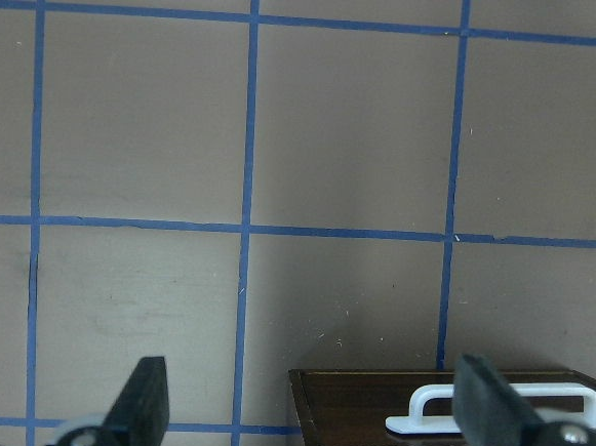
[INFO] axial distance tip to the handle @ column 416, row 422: 21.3 cm.
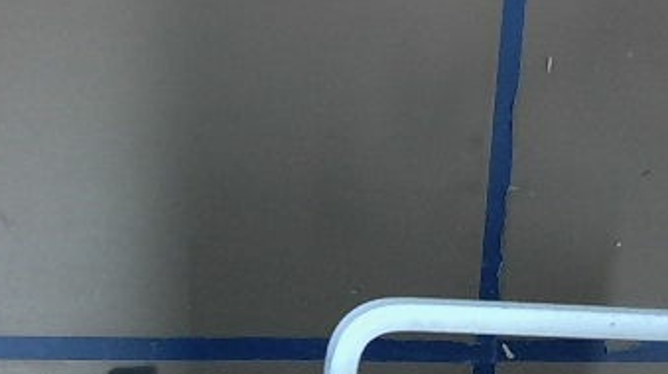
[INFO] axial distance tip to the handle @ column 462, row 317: 8.5 cm.
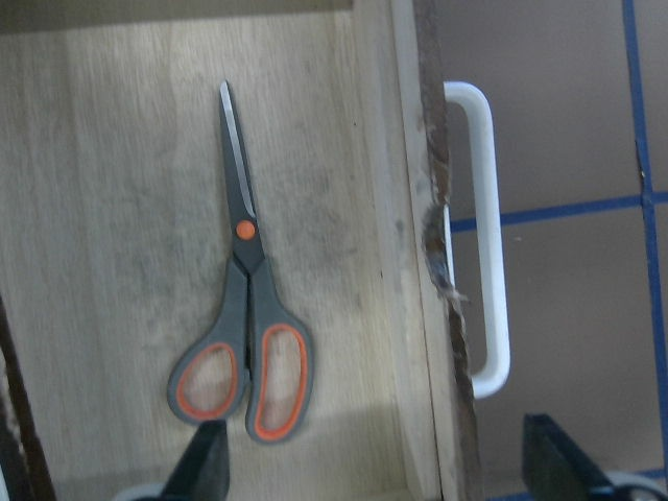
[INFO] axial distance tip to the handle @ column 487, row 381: 9.8 cm.
